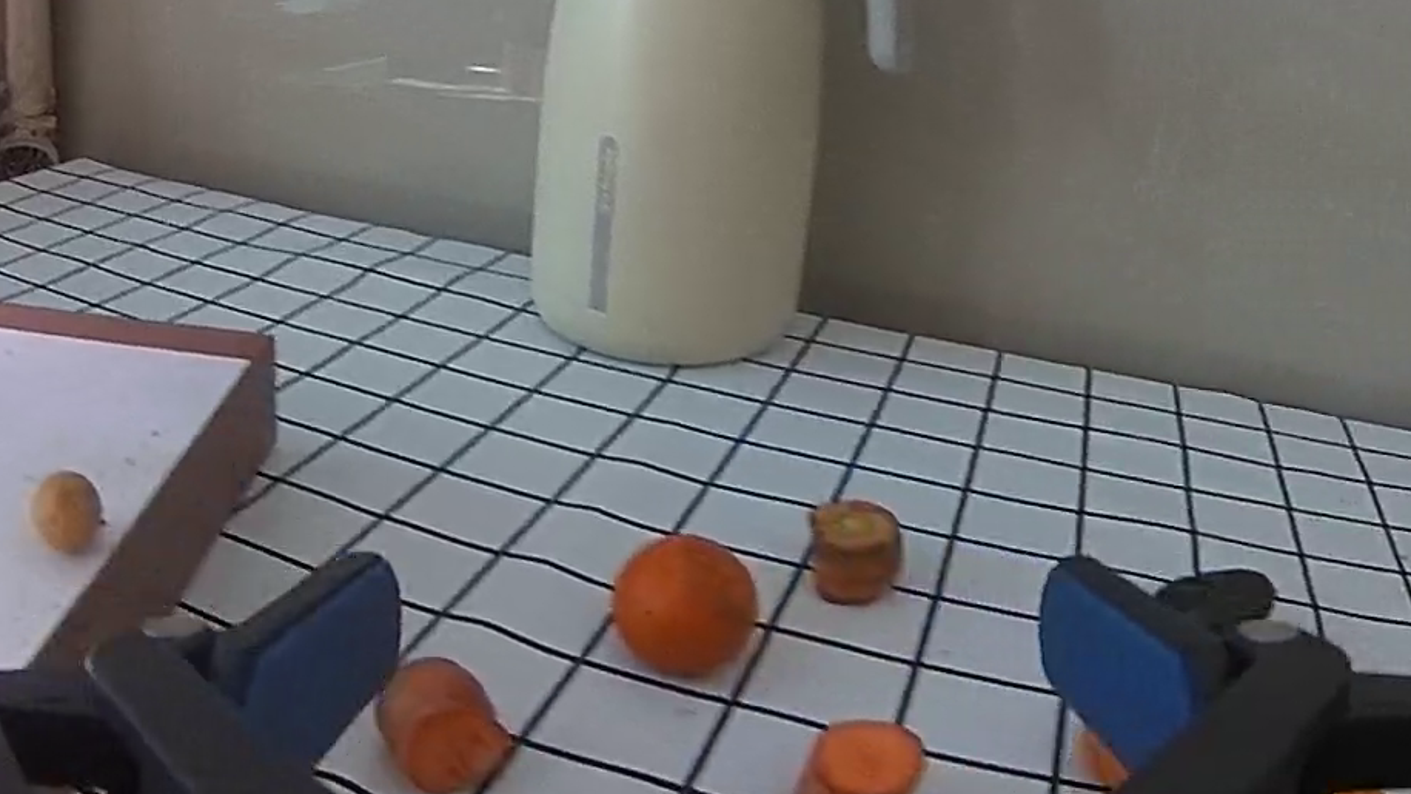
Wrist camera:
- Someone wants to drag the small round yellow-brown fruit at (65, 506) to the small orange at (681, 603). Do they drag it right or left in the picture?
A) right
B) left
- A
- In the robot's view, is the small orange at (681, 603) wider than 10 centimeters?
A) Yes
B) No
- B
